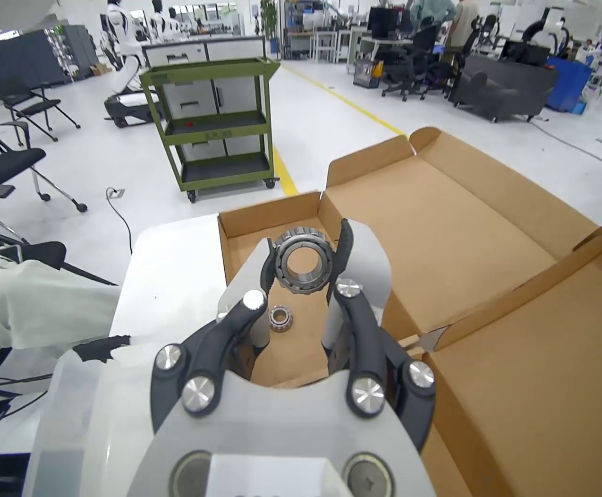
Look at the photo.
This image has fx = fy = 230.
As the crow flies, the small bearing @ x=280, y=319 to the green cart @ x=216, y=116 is 153.0 centimetres.
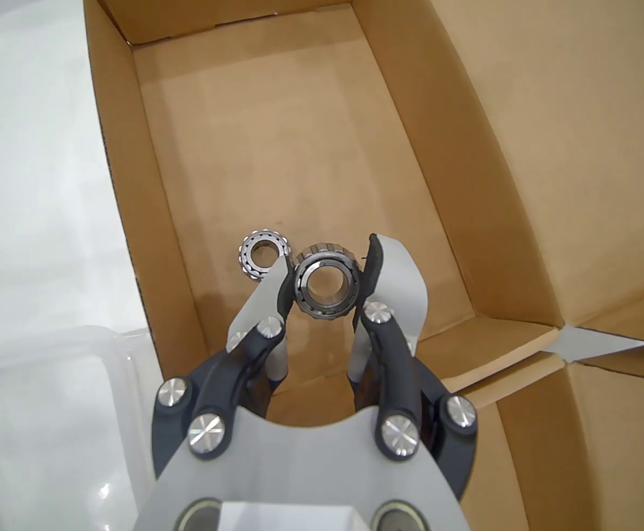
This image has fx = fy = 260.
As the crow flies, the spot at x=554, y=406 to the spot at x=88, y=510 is 31.8 centimetres.
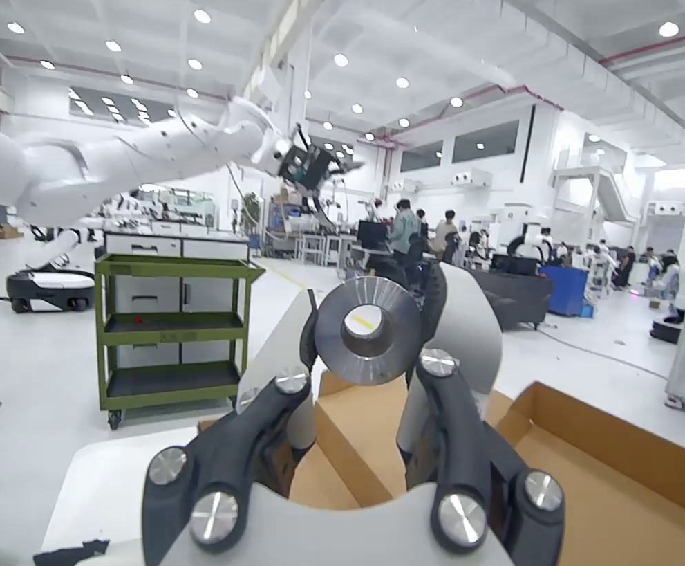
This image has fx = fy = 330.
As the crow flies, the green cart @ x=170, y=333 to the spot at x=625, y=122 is 736.3 centimetres.
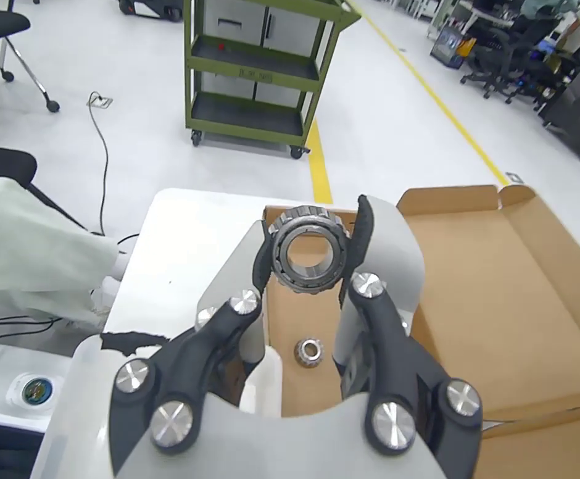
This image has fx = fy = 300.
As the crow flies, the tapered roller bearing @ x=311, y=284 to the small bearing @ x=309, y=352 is 30.8 centimetres.
